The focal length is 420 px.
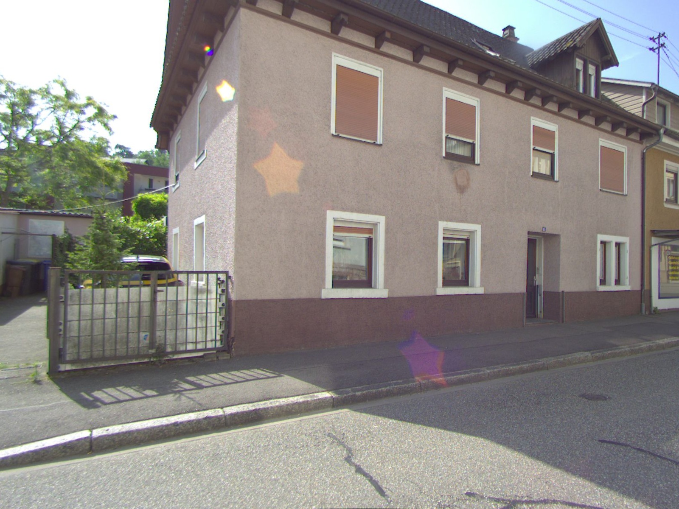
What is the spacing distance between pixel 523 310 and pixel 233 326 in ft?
23.0

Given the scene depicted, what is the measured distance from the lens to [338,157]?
288 inches

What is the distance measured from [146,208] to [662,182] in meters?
23.5

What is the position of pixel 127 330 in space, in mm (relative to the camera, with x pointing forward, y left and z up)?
(6042, 2949, -1017)

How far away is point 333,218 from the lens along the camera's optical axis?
7.51m

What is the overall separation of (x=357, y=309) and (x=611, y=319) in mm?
7485

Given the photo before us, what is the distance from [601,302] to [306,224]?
9220 millimetres

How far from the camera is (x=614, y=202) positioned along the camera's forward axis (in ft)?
38.4

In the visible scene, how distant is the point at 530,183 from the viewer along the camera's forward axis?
986cm

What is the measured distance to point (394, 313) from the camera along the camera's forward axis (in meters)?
7.92

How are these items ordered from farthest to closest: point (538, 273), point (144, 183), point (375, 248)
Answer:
1. point (144, 183)
2. point (538, 273)
3. point (375, 248)

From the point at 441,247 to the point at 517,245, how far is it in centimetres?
180

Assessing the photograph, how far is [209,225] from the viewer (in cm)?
778

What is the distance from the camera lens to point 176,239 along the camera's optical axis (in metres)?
11.5

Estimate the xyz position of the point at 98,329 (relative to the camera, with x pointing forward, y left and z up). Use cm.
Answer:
(585, 324, -98)

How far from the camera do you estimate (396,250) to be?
7.99 m

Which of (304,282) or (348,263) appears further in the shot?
(348,263)

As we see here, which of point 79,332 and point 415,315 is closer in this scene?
point 79,332

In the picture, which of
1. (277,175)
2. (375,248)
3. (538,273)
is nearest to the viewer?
(277,175)

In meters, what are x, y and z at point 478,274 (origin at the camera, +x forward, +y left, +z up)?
(9.04, -3.08, -0.42)

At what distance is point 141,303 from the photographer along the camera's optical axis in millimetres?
6187

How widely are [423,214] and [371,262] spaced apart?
1452 mm

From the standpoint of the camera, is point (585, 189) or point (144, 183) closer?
point (585, 189)
